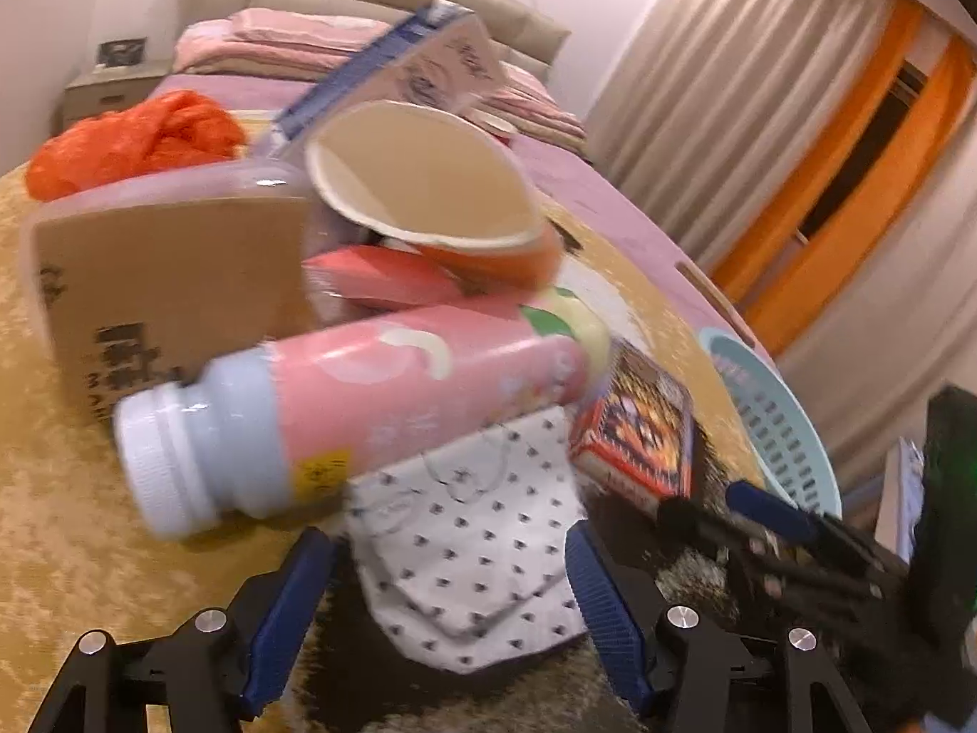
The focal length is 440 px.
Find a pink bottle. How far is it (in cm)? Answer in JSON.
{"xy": [366, 406], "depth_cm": 10.9}
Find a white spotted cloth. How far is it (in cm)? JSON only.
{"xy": [473, 556], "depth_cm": 13.5}
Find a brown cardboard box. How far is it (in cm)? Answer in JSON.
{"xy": [167, 292], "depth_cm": 9.3}
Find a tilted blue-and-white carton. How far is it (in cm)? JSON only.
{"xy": [409, 57], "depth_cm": 14.8}
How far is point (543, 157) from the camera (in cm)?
133.2
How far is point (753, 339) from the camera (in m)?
1.121
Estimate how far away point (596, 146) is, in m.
2.190
